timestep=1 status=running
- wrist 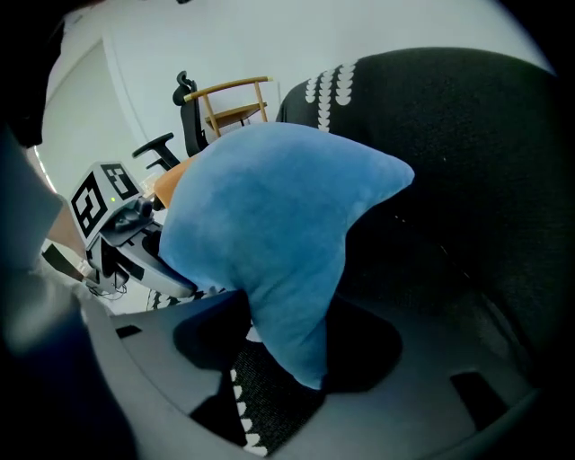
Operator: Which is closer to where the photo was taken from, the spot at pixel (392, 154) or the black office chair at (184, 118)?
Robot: The spot at pixel (392, 154).
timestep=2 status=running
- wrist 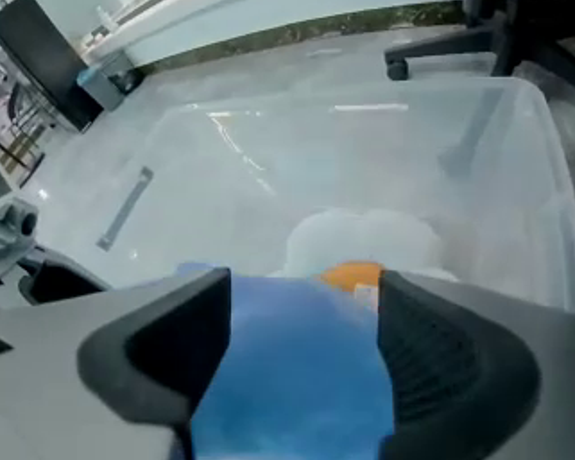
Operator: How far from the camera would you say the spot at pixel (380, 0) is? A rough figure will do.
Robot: 668mm.
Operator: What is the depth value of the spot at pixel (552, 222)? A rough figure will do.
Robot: 176mm.
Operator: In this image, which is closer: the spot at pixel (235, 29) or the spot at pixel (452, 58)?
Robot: The spot at pixel (452, 58).
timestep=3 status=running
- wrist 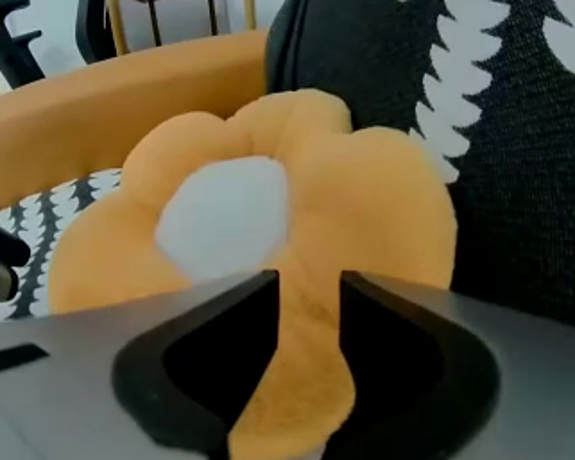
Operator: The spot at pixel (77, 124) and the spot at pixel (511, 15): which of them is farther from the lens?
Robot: The spot at pixel (77, 124).
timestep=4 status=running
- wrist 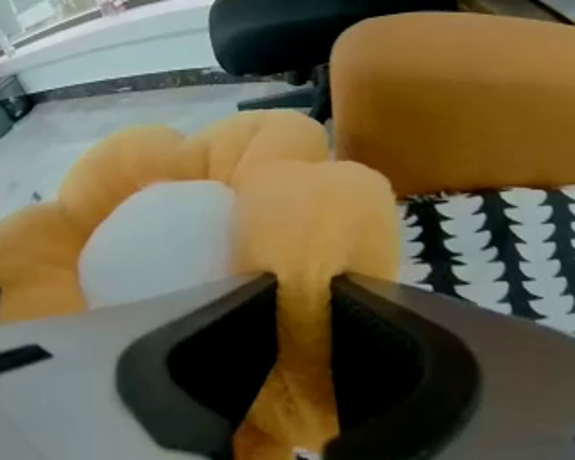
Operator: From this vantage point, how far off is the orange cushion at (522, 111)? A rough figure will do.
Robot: 149mm.
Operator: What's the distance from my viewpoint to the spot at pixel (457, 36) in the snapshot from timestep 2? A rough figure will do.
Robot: 447mm.
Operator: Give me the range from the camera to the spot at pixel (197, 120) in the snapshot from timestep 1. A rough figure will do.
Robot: 585mm.
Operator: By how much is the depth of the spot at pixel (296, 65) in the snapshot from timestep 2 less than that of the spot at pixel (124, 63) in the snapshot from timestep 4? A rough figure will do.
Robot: 216mm.
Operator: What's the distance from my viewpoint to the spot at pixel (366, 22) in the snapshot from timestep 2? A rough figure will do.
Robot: 766mm.
